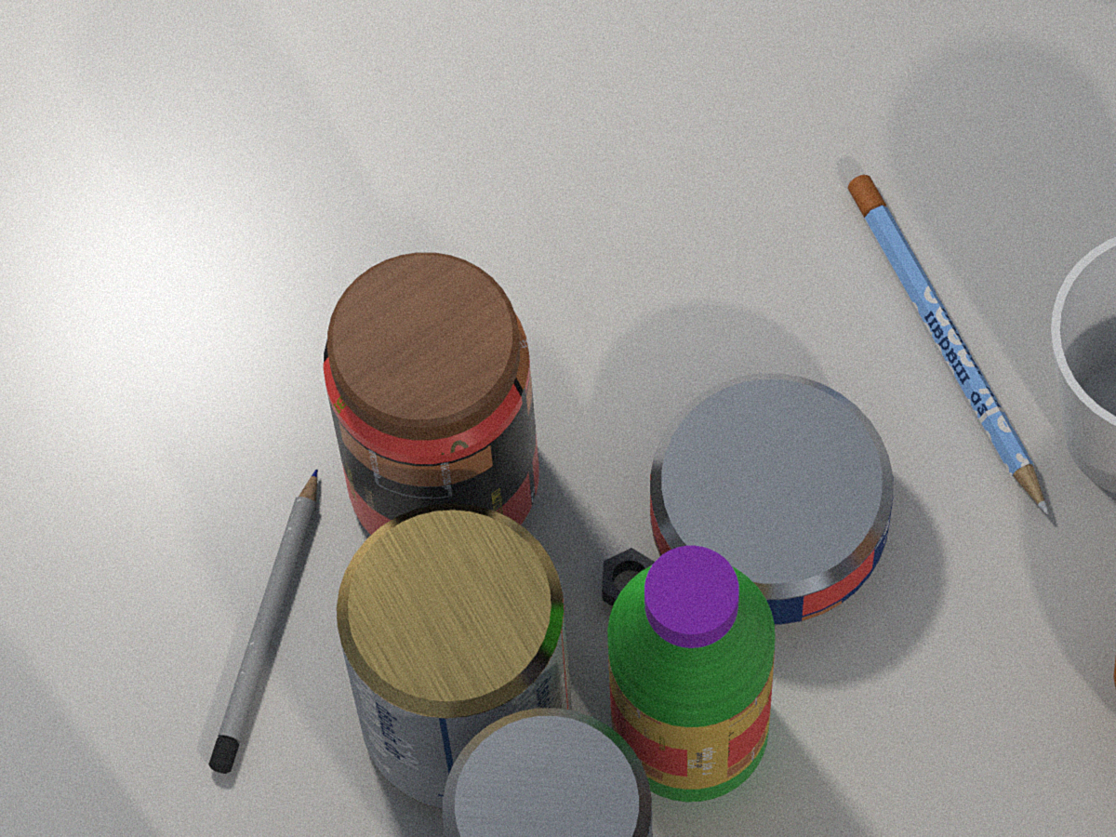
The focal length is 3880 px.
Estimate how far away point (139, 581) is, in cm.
138.1
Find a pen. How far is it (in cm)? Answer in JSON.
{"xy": [264, 629], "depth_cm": 136.4}
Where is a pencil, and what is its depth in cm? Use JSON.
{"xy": [946, 336], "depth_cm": 139.9}
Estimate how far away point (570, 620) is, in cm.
137.0
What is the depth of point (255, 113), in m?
1.452
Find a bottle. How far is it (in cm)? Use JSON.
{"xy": [692, 673], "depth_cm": 124.4}
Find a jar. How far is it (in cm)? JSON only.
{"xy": [431, 391], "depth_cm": 126.9}
